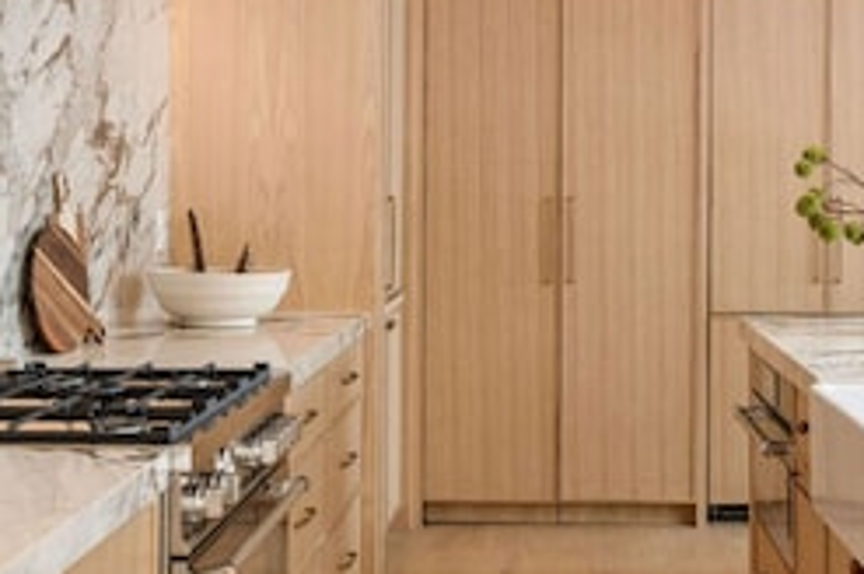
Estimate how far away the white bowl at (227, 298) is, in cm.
383.6
